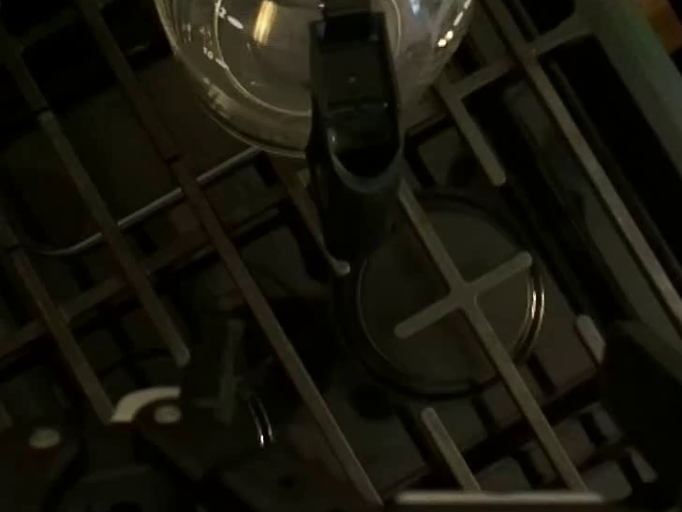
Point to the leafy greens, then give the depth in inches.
not found
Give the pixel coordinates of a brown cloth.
not found
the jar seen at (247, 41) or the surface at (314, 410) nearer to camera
jar seen at (247, 41)
